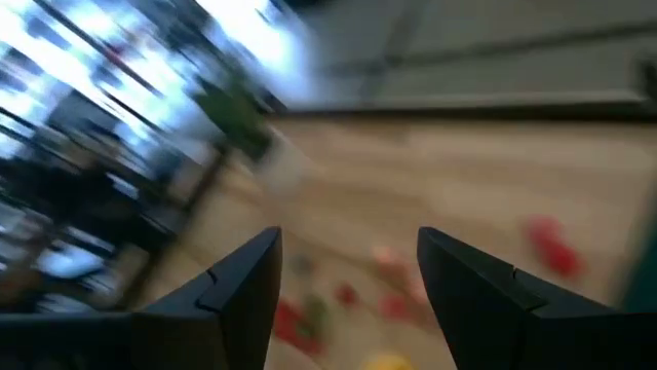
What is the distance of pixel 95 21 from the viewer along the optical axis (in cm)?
183.0

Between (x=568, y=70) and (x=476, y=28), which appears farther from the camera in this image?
(x=476, y=28)

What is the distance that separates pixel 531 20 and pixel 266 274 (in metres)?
1.816

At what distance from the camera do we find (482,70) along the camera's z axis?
4.800ft

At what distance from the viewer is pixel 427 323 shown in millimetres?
341

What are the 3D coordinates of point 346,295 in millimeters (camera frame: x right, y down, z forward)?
(22, 136, 410)

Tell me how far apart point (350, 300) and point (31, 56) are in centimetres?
215.6

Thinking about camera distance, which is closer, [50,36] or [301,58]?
[50,36]

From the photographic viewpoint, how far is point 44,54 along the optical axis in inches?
67.72

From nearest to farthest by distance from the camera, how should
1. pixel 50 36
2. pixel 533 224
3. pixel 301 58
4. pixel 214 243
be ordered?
pixel 533 224 → pixel 214 243 → pixel 50 36 → pixel 301 58

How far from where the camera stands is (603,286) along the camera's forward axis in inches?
10.95

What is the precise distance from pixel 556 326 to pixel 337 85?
201.7cm

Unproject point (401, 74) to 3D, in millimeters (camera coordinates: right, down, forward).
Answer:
(390, -580, 1771)

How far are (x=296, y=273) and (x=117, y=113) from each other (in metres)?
1.887

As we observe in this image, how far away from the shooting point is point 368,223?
453 mm

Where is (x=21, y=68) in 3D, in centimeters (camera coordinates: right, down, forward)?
(-153.7, -57.8, 165.9)

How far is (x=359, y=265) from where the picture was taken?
423 millimetres

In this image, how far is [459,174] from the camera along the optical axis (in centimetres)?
41.4

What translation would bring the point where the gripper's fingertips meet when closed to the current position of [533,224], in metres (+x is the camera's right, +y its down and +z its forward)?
(0.188, 0.021, 0.212)

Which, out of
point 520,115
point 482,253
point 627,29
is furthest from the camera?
point 627,29

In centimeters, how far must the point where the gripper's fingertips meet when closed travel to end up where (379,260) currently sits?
29.4

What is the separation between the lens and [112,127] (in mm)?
1846

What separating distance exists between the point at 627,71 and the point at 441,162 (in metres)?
1.140

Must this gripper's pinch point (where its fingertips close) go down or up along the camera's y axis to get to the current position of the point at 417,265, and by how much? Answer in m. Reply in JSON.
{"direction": "down", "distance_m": 0.074}

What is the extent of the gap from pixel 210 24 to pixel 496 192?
91.31 inches

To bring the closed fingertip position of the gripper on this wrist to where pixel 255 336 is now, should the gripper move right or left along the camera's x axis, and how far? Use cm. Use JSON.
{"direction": "left", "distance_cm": 2.7}

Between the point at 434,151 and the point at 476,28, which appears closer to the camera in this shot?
the point at 434,151
